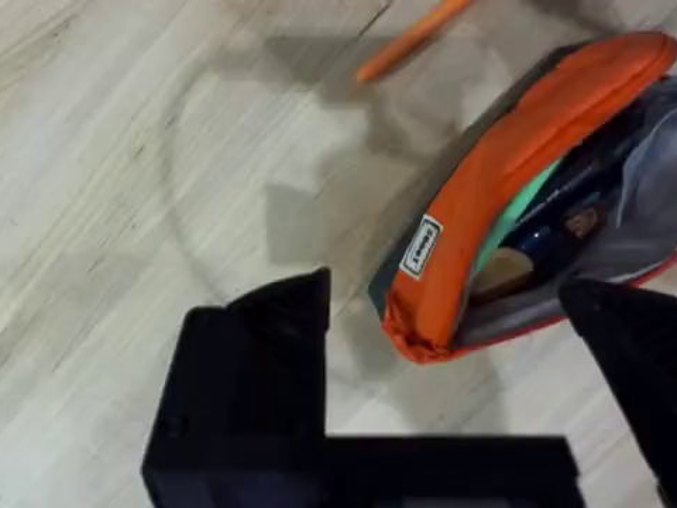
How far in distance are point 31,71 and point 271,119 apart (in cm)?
15.7

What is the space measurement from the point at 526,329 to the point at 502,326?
1.3 centimetres

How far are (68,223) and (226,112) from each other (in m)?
0.13

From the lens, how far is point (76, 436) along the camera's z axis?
1.253ft

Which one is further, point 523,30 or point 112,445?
point 112,445

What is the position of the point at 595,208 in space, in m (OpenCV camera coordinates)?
(0.158, -0.028, 0.318)

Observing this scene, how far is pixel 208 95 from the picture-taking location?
1.092ft

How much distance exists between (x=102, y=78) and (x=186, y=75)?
55mm

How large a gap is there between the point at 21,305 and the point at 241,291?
0.16 metres

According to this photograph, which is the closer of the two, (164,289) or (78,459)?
(164,289)

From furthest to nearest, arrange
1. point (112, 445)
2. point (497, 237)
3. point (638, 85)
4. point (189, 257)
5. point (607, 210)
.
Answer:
point (112, 445), point (189, 257), point (607, 210), point (497, 237), point (638, 85)

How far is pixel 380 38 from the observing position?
327 mm

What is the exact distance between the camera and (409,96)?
334 millimetres

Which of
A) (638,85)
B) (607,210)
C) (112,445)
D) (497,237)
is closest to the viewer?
(638,85)

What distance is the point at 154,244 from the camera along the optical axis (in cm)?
35.3

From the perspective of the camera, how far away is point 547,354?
37.2cm

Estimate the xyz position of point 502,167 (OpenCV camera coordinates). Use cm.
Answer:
(8.4, -4.5, 26.6)

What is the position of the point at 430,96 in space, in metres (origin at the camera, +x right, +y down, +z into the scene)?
(0.060, -0.102, 0.334)

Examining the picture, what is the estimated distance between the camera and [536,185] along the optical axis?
273 millimetres

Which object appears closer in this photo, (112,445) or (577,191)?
(577,191)

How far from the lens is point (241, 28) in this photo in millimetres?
325

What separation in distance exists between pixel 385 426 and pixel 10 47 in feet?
1.19

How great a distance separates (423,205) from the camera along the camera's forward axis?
1.144 ft
